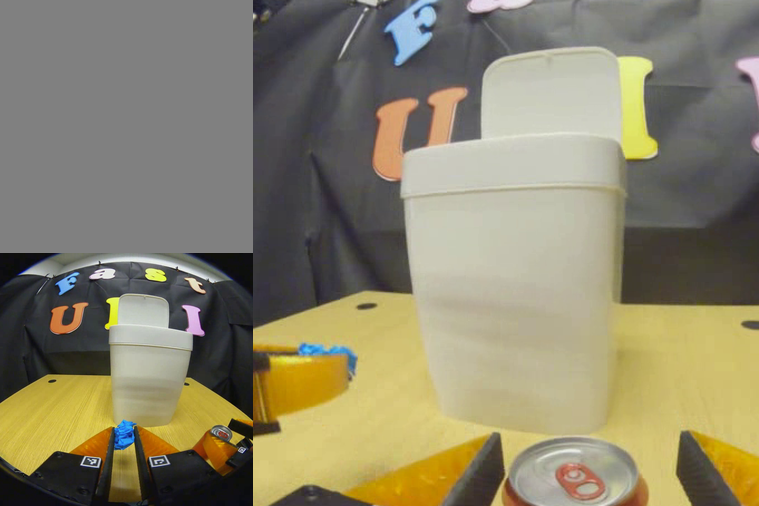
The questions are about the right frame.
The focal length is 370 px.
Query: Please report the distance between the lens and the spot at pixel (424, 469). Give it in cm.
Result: ~10.8 cm.
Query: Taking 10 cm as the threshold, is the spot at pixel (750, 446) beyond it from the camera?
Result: Yes.
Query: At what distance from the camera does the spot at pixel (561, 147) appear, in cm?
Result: ~26.1 cm.
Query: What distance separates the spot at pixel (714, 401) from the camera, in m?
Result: ~0.309 m.
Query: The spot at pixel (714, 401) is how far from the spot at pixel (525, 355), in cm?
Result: ~22.7 cm.
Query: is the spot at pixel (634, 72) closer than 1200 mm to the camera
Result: Yes.
